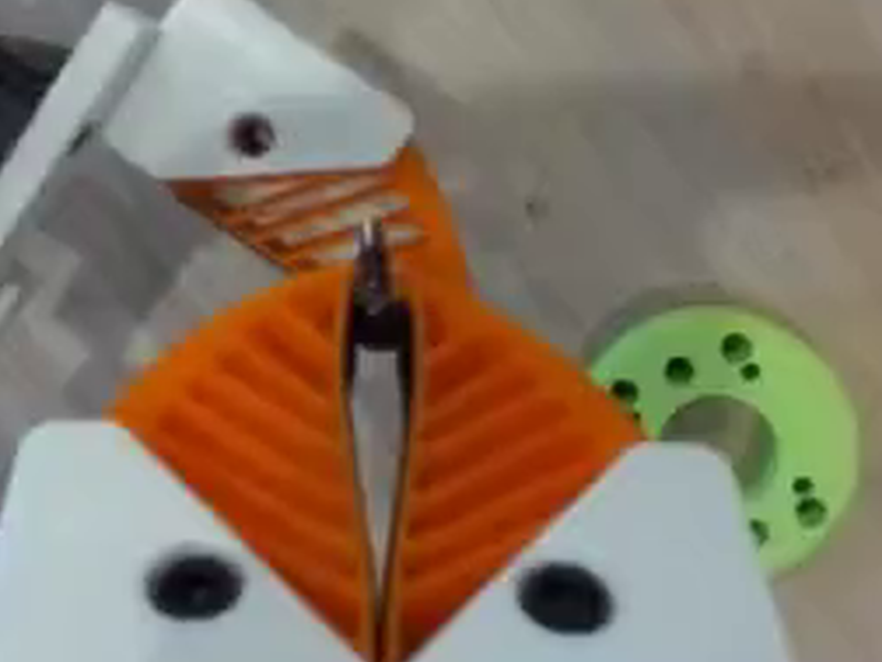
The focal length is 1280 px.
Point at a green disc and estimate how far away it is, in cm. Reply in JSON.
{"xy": [719, 380], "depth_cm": 40.7}
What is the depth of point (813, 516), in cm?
41.3
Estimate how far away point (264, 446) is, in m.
0.149
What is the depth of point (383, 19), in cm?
42.7
